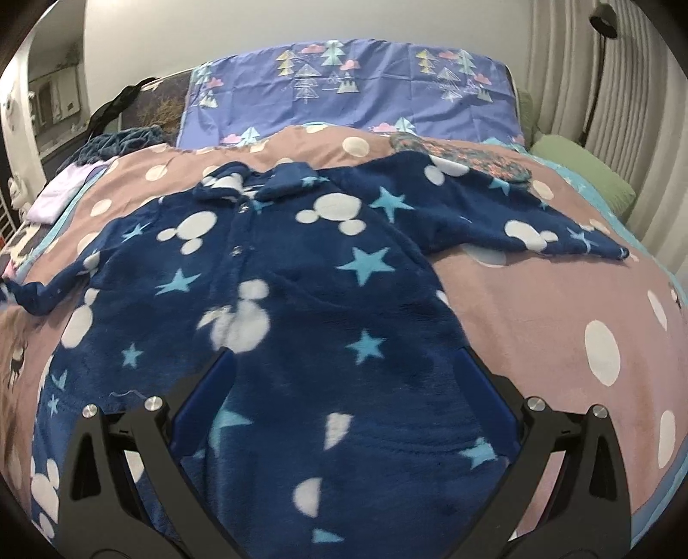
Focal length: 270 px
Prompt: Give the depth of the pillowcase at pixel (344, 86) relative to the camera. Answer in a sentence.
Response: In camera coordinates, the pillowcase at pixel (344, 86) has a depth of 0.842 m.

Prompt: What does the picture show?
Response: A patterned long-sleeved garment laid out on a bed, seen from just behind a gripper.

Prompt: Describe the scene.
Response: A dark blue garment with stars and white mouse-head shapes is spread out on a bed with a pink, white-dotted cover. Behind it is a lilac fabric printed with trees, with a green pillow and pale curtains to the right. Two dark gripper fingers reach in from the bottom of the view.

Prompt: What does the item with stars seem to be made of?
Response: It seems to be made of soft, fleecy fabric.

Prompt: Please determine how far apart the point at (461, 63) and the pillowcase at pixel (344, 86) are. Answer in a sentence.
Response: The distance of the point at (461, 63) from the pillowcase at pixel (344, 86) is about 0.546 m.

